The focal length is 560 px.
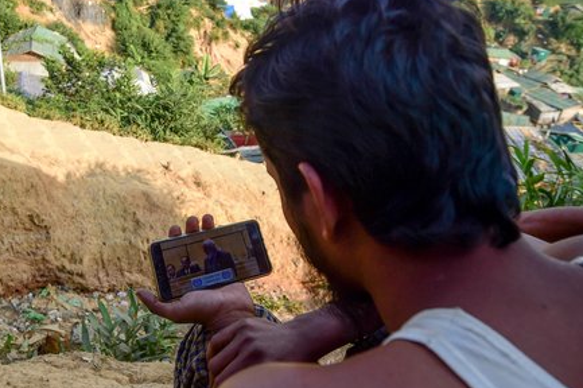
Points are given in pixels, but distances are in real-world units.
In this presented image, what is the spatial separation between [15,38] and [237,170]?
50.5 ft

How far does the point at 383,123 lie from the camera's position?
745mm

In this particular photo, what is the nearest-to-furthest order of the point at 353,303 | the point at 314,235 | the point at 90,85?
the point at 314,235 → the point at 353,303 → the point at 90,85

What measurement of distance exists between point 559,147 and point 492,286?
4.20 meters

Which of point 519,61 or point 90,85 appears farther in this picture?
point 519,61

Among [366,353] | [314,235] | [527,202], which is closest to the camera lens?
[366,353]

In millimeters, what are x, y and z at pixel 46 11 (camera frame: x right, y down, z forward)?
(-10397, -7737, 22971)

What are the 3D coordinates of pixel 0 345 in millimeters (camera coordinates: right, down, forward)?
(-1757, 915, 3345)

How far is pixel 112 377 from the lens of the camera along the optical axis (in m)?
2.90

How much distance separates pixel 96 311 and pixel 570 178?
3.62 meters

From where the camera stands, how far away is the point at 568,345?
0.72m

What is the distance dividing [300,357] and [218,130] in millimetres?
8903

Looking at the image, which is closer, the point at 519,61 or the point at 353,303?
the point at 353,303

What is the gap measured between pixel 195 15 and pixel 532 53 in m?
22.9

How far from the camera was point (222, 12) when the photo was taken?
94.2 feet

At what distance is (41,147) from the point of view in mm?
5539

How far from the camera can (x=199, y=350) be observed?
1.52 meters

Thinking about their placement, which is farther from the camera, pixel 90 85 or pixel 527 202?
pixel 90 85

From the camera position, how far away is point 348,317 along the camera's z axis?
1.23m

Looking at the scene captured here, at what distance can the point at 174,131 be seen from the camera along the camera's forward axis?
888 centimetres

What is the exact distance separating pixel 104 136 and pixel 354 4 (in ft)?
20.6

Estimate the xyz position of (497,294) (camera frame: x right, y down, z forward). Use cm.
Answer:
(27, 13, 75)

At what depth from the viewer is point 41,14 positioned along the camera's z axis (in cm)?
2253
